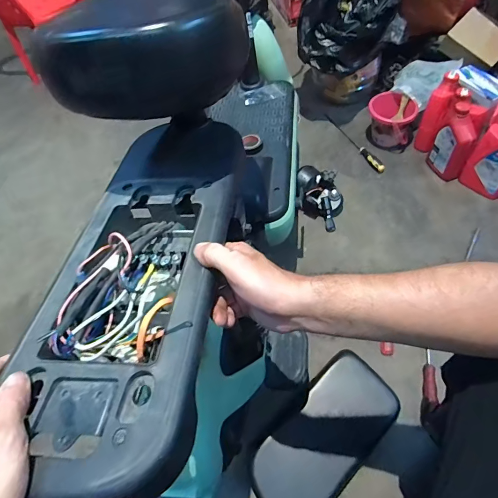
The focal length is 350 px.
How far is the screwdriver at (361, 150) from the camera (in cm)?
117.3
